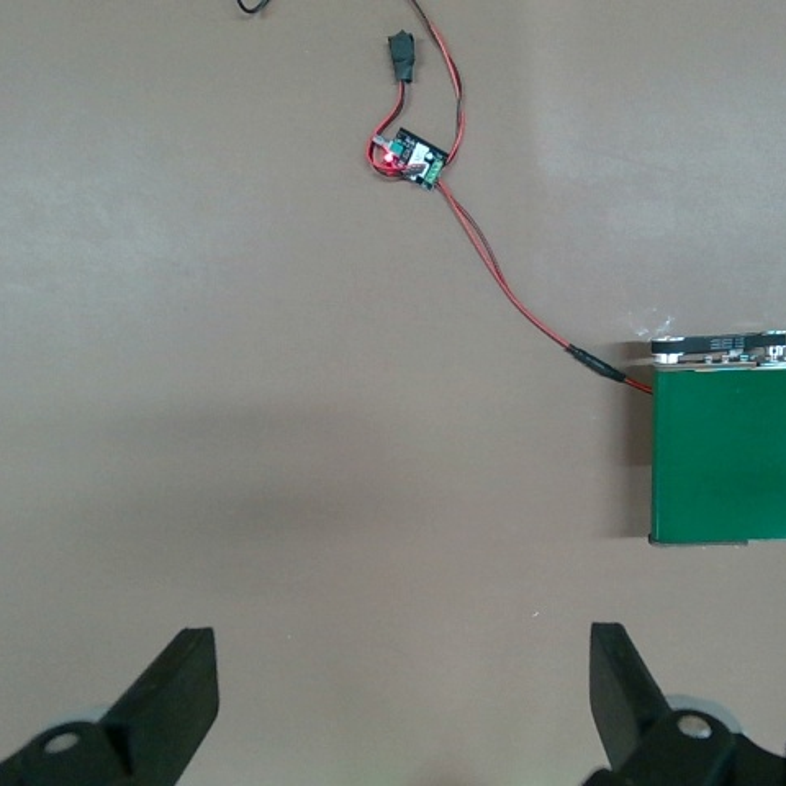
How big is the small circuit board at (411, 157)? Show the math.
Real size ≈ 4.8 cm
Opposite edges: (390, 145), (439, 172)
Apparent size = √((439 - 390)² + (172 - 145)²) = 56 px
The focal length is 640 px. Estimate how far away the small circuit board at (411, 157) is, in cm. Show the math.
Distance = focal length × real size / apparent size = 640 × 4.8 / 56 = 54.9 cm
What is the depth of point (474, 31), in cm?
54.0
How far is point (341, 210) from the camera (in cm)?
57.1
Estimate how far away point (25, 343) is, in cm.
60.2
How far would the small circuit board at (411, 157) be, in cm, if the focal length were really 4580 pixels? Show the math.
Distance = focal length × real size / apparent size = 4580 × 4.8 / 56 = 392.6 cm
